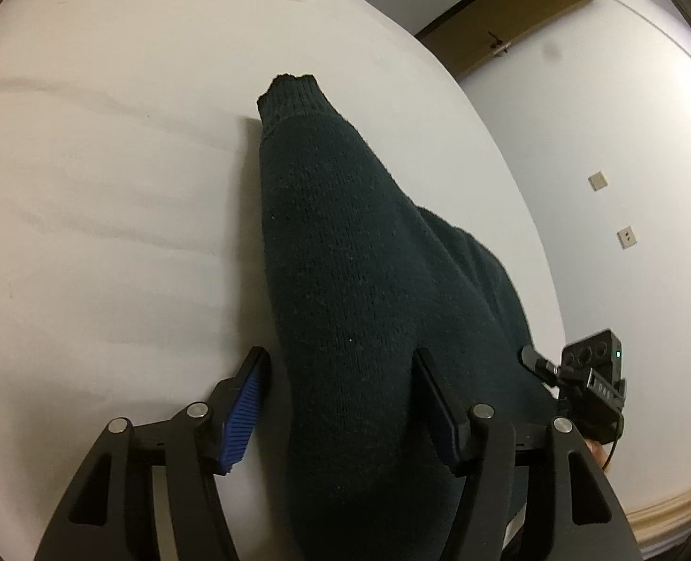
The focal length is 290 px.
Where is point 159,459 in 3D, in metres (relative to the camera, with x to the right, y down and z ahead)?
(-0.050, 0.048, 0.055)

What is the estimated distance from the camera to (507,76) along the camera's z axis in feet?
4.688

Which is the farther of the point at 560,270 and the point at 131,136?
the point at 560,270

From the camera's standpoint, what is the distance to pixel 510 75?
4.621 ft

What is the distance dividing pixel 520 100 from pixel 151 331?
2.148m

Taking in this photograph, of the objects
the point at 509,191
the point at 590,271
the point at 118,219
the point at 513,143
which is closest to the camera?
the point at 118,219

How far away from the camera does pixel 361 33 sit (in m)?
0.342

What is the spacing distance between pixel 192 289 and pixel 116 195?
1.72 inches

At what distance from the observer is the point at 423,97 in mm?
370

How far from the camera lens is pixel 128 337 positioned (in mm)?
68

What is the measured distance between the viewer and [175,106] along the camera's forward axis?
0.312 ft

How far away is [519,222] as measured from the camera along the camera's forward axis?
503 mm

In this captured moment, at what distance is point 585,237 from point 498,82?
4.098 feet

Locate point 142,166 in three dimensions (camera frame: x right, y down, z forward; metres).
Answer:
(-0.073, -0.041, 0.080)

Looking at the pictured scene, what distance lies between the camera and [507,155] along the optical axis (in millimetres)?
1469

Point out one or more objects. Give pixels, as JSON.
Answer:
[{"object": "white bed", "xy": [112, 211]}]

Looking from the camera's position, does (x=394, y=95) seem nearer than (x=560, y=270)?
Yes

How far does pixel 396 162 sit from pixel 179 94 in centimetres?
15.8
